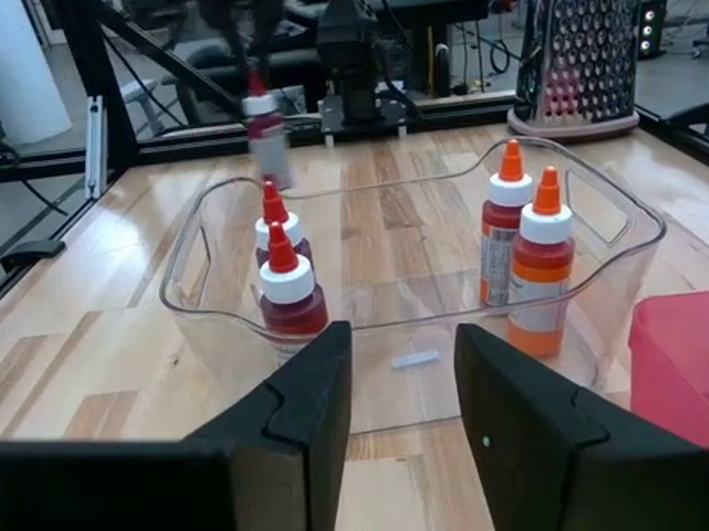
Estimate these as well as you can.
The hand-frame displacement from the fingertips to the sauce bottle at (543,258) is 9.3 cm to the right, 4.2 cm down and 16.5 cm forward.
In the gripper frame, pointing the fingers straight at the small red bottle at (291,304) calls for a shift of 4.5 cm to the left and 5.6 cm down.
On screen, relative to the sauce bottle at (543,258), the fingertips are lower.
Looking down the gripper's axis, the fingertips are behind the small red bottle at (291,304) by 13.5 cm.
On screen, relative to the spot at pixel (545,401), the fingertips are higher.
